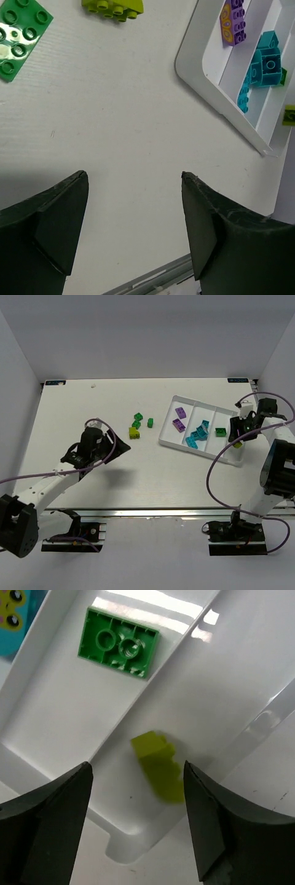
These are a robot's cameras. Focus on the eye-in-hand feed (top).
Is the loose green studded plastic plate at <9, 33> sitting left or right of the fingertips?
Left

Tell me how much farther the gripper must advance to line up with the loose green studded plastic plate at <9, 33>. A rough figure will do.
4 in

